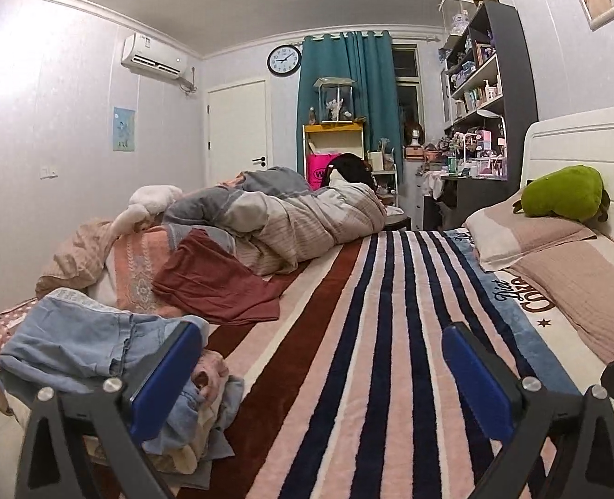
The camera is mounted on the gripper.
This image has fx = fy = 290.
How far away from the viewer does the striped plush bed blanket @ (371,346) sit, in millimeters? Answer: Its depth is about 512 mm.
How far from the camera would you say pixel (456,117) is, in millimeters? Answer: Approximately 2205 mm.
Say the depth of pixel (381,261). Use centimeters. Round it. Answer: Its depth is about 100 cm.
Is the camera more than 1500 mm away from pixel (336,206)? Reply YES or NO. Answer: NO.
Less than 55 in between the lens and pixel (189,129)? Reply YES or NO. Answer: NO.
